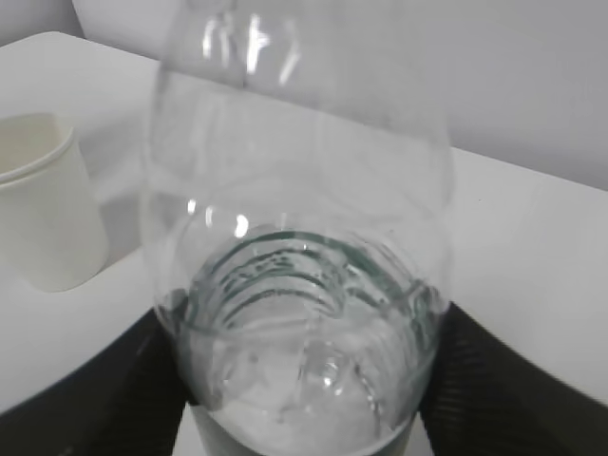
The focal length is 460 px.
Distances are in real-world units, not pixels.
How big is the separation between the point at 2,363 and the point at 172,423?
20.2 centimetres

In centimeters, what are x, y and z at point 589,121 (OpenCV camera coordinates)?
(18.9, -6.0, 31.4)

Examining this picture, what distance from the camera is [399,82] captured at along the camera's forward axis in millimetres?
393

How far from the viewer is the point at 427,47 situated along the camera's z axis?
1.173 feet

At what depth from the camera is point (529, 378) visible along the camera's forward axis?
0.076 meters

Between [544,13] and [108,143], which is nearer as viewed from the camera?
[544,13]

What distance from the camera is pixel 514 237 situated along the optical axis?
0.930 ft

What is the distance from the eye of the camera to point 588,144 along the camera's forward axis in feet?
1.060

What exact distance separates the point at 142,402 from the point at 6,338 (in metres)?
0.228

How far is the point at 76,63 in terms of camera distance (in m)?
0.614

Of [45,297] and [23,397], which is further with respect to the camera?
[45,297]

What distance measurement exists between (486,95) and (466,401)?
0.311 m

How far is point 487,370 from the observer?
7.9cm

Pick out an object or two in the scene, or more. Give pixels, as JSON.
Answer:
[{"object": "bottle", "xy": [299, 286]}]

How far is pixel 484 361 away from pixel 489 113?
0.311 m

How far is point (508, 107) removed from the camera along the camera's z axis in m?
0.344

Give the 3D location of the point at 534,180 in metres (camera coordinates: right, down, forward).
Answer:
(0.158, -0.021, 0.325)

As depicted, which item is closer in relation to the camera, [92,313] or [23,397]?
[23,397]
